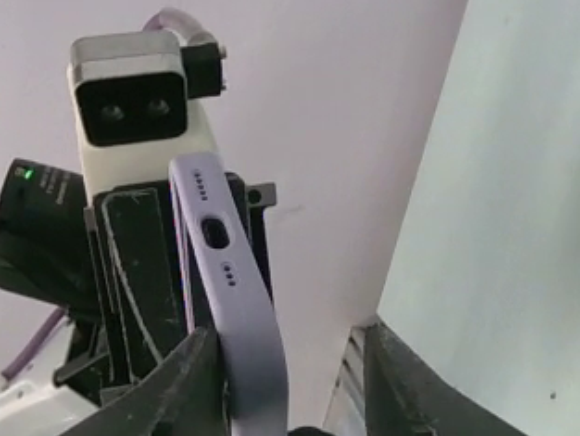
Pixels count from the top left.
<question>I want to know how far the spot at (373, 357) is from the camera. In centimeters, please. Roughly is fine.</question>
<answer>about 12 cm</answer>
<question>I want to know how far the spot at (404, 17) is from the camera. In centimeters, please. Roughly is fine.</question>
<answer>about 80 cm</answer>
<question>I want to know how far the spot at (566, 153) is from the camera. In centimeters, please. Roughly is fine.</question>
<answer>about 52 cm</answer>
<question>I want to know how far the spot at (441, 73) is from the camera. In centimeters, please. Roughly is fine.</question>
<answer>about 82 cm</answer>
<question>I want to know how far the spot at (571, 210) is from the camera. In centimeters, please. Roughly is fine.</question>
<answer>about 50 cm</answer>
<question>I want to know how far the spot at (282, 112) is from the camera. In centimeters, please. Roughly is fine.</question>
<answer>about 80 cm</answer>
